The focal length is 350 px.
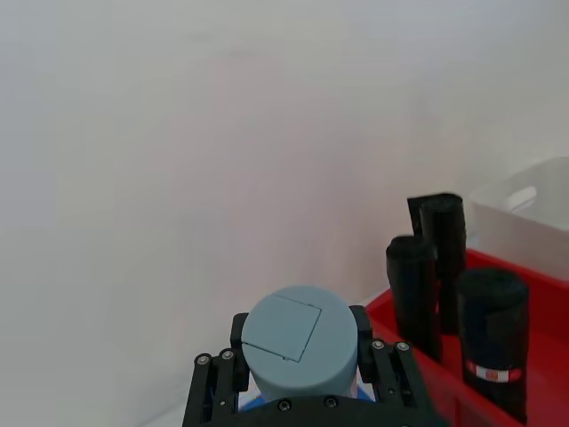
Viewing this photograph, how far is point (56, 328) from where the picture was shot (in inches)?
12.92

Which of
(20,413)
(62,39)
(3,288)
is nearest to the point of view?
(62,39)

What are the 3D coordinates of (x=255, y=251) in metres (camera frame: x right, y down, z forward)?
(-0.035, 0.050, 0.407)

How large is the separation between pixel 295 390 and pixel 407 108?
0.410 m

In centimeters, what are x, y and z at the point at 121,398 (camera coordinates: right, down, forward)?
(-17.8, 20.4, 37.4)

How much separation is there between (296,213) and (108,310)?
0.225 metres

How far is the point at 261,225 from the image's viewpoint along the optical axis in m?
0.403

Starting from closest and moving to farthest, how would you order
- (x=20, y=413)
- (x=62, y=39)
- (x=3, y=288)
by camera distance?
1. (x=62, y=39)
2. (x=3, y=288)
3. (x=20, y=413)

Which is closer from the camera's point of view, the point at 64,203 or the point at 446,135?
the point at 64,203

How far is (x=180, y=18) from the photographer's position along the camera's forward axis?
315 mm

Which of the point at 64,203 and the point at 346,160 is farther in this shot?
the point at 346,160

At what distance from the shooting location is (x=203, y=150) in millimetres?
353

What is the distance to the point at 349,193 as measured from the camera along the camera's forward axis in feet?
1.476

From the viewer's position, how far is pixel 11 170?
28.5 cm

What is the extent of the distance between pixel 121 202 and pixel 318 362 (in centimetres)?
26.1

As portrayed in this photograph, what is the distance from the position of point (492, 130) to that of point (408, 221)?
0.668 ft

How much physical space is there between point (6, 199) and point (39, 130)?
0.210 feet

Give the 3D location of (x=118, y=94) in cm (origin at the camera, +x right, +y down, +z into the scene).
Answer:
(-14.8, -10.0, 30.7)

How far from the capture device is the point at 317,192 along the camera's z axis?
1.401ft

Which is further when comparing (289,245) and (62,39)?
(289,245)

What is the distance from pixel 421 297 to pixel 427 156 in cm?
25.0

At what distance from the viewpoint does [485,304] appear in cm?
22.8

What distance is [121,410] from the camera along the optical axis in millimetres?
378
